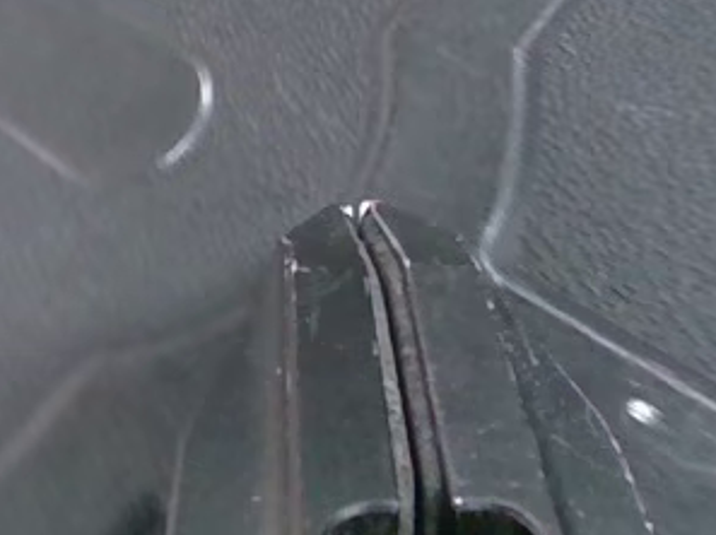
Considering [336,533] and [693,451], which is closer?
[336,533]

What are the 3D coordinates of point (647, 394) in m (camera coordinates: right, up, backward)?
(0.028, -0.012, -0.097)

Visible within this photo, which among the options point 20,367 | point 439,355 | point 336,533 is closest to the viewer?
point 336,533

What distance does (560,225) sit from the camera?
11.2 cm

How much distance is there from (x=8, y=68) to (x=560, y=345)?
0.289 feet

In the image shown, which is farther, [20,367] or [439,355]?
[20,367]

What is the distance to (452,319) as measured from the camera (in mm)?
94

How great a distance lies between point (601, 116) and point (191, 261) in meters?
0.053

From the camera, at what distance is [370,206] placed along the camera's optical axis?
11.7cm

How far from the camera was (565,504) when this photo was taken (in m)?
0.071

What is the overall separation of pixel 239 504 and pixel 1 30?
3.72 inches

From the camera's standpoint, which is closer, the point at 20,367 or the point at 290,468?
the point at 290,468

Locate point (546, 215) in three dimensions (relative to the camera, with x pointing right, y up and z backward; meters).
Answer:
(0.022, 0.006, -0.114)

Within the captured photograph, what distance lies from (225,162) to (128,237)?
0.054ft

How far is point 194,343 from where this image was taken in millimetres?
114

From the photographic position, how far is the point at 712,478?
92 millimetres

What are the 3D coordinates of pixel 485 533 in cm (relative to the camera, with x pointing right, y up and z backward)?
(0.9, -1.8, -6.7)

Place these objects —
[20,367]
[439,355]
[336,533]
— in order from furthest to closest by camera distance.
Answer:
[20,367], [439,355], [336,533]

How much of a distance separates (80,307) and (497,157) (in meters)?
0.057

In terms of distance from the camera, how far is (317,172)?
12.5 cm

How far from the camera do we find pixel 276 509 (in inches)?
2.48

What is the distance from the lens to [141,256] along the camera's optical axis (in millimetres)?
123
